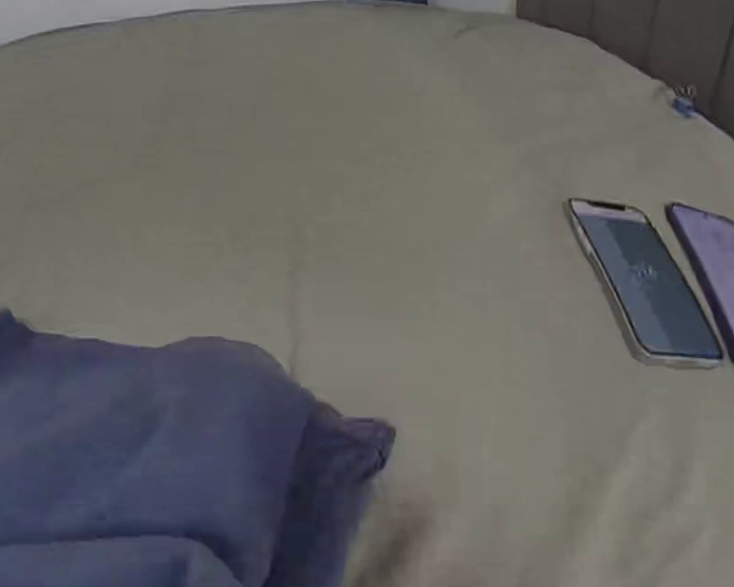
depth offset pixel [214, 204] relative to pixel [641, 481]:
11.2 centimetres
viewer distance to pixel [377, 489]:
19.2 centimetres
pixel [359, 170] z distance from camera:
37.2 centimetres
